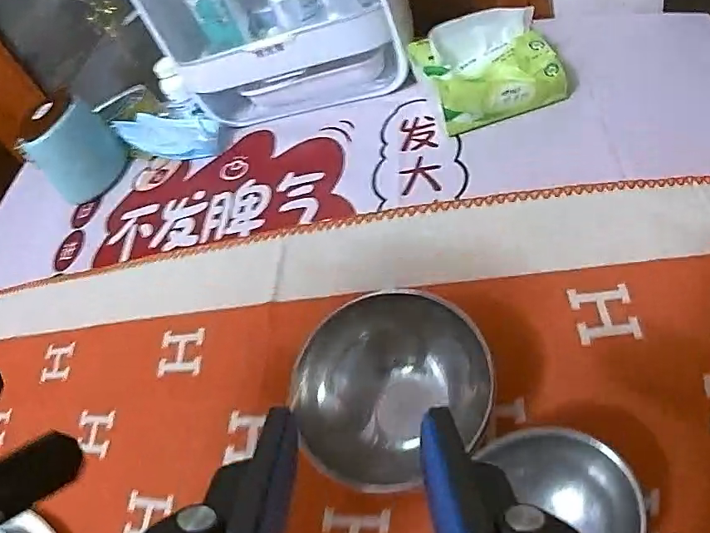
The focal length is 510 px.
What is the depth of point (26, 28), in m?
0.606
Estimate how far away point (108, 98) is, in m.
0.746
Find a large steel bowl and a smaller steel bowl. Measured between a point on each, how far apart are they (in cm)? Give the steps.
Large steel bowl: pixel (394, 382), depth ≈ 31.7 cm
Smaller steel bowl: pixel (564, 491), depth ≈ 24.2 cm
Offset across the image ≈ 10.1 cm
Depth offset = 31.7 − 24.2 = 7.5 cm
Straight-line distance = √(offset across the image² + depth offset²) = √(10.1² + 7.5²) = 12.6 cm
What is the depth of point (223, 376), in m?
0.404
